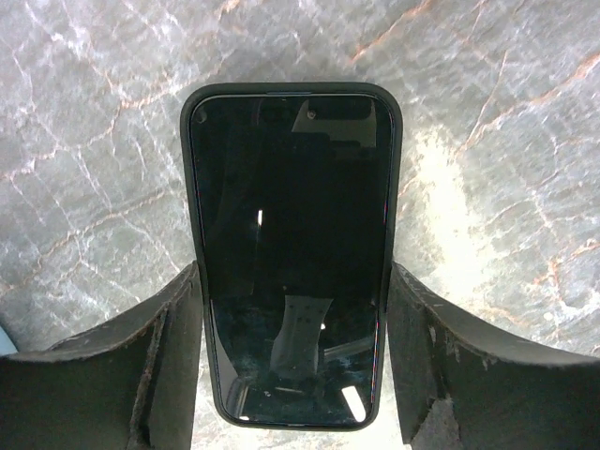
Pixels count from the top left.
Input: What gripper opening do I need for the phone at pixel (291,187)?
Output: 2.9 inches
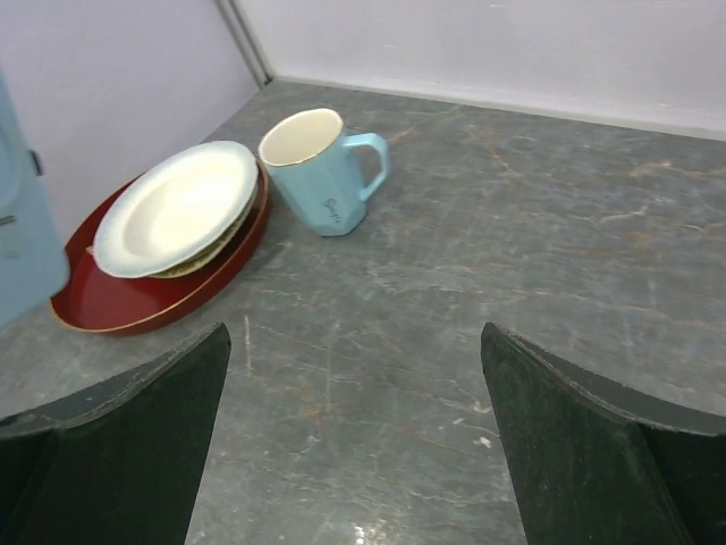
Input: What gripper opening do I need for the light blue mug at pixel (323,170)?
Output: 4.6 inches
